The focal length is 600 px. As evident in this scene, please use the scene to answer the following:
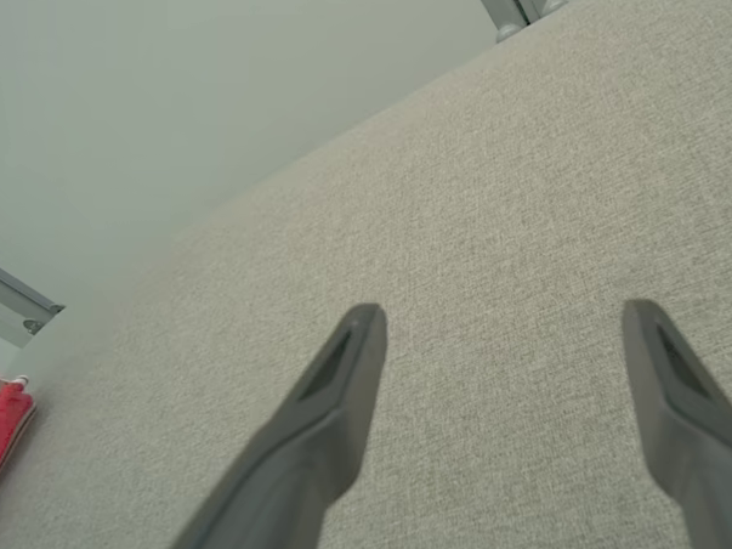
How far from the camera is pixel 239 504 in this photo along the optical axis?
0.073 m

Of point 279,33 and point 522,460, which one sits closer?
point 522,460

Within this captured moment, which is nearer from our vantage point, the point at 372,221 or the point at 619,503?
the point at 619,503

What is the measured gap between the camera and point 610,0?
366 millimetres

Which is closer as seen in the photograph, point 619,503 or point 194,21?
point 619,503

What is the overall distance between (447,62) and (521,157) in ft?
1.879

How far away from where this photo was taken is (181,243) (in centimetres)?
56.4

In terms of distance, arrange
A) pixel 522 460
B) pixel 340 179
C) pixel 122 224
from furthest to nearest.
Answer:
1. pixel 122 224
2. pixel 340 179
3. pixel 522 460

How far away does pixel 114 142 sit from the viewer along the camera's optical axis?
0.987 metres

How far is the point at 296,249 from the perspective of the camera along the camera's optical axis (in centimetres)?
39.5

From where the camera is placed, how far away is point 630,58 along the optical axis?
29.6 cm

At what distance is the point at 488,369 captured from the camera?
0.753 feet

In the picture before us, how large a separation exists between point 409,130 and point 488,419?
0.832ft

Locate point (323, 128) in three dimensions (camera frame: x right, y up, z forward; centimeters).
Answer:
(-5.9, 21.7, 91.7)

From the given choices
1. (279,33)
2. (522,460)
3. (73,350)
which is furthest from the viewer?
(279,33)

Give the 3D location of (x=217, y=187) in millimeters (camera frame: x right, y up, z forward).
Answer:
(-231, 139, 1020)

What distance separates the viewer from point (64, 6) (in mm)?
849

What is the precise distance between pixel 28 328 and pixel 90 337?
0.713 m

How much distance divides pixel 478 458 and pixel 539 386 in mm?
33

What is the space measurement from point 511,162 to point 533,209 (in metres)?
0.045

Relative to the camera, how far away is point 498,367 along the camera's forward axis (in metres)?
0.227

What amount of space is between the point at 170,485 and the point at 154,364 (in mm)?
113

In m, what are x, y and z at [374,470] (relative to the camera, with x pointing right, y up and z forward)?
(0.004, -0.077, 0.238)
